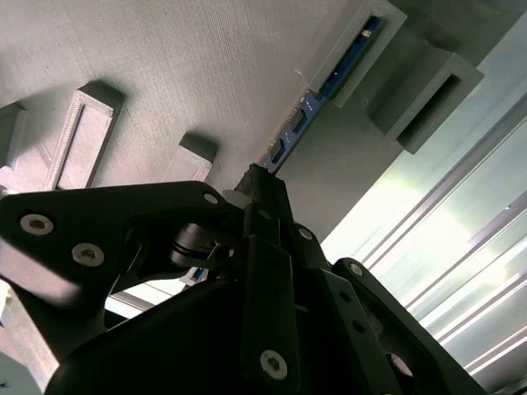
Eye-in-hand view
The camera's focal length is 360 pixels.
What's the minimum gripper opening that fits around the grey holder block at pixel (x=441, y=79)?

~0.022 m

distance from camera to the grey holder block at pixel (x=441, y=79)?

~0.125 m

